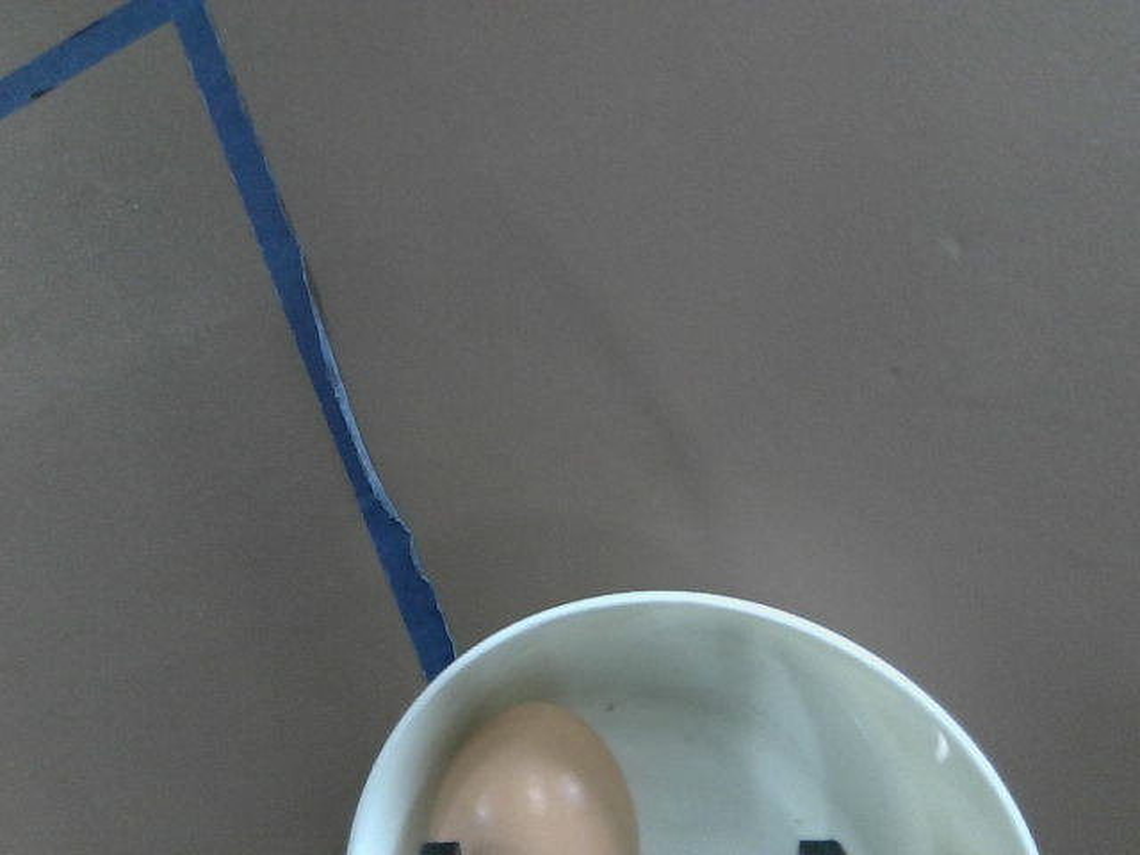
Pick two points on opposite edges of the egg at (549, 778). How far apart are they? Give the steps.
Actual size ~ 3.7 cm
Edges: (442, 778), (624, 778)
Apparent size = 624 - 442 = 182 px
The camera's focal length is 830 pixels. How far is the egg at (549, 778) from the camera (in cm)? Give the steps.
Distance from the camera = focal length * actual size / apparent size = 830 * 3.7 / 182 = 16.9 cm
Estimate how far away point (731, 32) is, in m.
0.19
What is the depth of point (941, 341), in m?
0.18
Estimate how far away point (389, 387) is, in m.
0.20
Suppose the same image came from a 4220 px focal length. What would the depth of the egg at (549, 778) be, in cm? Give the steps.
Distance from the camera = focal length * actual size / apparent size = 4220 * 3.7 / 182 = 85.8 cm
